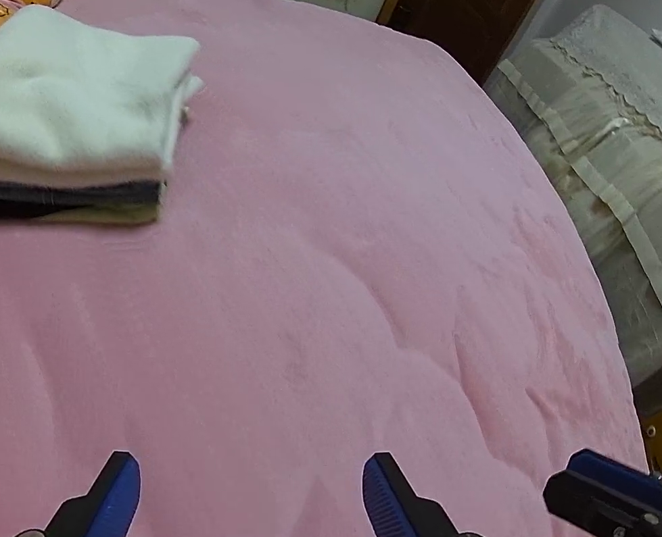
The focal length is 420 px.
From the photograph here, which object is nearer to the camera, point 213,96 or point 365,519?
point 365,519

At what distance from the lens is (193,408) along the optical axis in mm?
294

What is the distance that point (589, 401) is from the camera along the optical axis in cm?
50.0

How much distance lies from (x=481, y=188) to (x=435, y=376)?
43.9cm

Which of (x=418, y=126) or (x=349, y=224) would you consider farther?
(x=418, y=126)

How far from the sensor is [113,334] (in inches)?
11.86

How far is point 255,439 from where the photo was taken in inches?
11.80

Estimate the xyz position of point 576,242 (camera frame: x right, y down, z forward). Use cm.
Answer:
(53.6, -8.4, 79.5)

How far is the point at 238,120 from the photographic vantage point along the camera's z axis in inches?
23.34

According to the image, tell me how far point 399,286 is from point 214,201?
0.223 m

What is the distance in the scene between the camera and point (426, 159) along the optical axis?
27.92 inches

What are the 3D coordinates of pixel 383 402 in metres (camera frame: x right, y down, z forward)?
(0.051, 0.121, 0.369)

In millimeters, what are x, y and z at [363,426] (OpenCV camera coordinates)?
(31, 135, 345)

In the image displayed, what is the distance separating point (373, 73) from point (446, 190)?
410 mm

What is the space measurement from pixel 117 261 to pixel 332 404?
23.3 centimetres

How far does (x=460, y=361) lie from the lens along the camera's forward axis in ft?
1.438

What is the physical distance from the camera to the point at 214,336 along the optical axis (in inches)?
13.37

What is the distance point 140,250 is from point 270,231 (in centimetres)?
14.0

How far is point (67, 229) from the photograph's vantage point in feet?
1.132

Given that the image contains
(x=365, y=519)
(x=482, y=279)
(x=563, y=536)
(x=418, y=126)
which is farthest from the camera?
(x=418, y=126)

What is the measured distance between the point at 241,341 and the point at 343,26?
44.96 inches

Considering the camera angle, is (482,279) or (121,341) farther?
(482,279)

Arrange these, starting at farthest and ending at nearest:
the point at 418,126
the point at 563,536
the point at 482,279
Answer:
the point at 418,126
the point at 482,279
the point at 563,536
